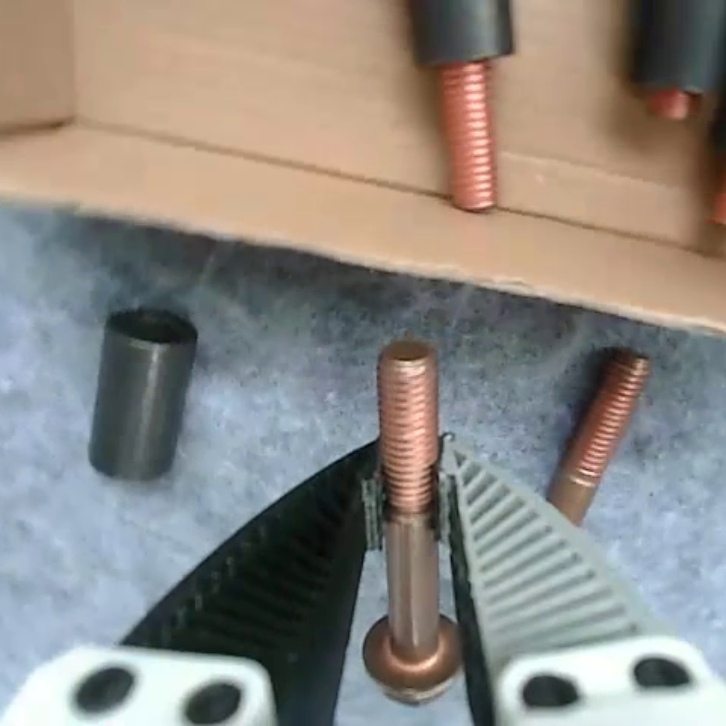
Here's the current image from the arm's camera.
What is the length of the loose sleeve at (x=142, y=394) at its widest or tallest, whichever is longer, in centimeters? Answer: 3.6 cm
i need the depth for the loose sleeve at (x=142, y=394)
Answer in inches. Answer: 5.5 in
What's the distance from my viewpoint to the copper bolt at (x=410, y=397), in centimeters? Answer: 11.0 cm
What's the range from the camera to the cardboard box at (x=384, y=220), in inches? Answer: 4.4 in
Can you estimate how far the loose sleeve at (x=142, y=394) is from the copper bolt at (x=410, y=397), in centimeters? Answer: 6.1 cm
